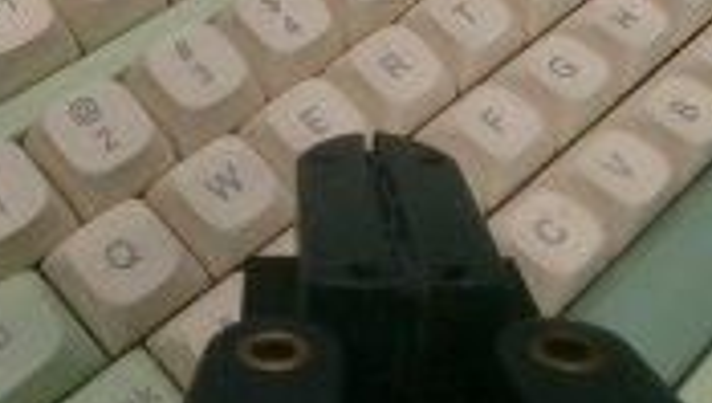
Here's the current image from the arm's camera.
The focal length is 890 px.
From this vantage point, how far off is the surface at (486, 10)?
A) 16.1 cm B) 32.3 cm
A
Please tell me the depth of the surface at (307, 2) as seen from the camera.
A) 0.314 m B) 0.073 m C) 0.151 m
C
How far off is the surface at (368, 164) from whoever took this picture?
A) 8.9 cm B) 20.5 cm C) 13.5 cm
A
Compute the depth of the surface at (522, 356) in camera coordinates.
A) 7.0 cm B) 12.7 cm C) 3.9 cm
A
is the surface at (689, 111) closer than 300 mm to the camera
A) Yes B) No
A
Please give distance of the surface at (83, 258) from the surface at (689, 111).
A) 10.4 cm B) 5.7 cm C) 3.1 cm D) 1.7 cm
A
